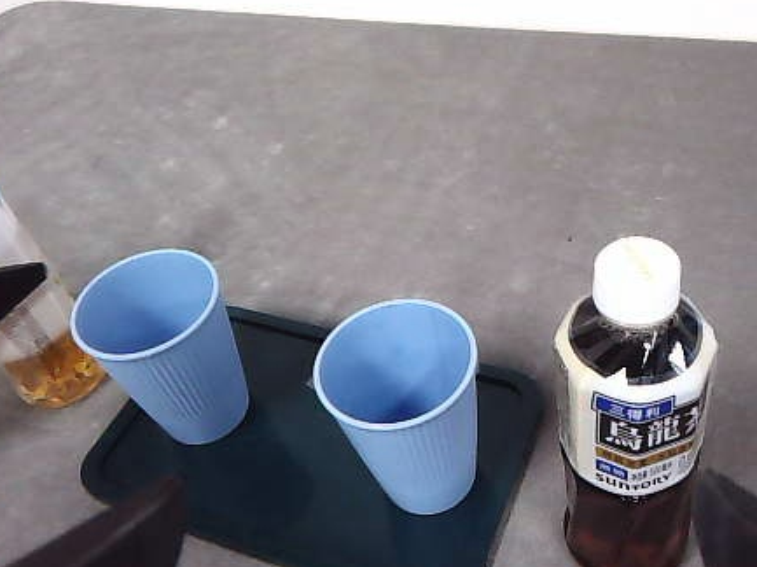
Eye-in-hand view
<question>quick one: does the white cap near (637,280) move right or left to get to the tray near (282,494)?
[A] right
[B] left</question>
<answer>[B]</answer>
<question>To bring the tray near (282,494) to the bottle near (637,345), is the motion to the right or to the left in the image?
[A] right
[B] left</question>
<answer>[A]</answer>
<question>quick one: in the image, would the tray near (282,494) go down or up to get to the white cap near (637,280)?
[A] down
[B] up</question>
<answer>[B]</answer>
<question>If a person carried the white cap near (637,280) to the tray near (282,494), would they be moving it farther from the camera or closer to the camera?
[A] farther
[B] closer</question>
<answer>[A]</answer>
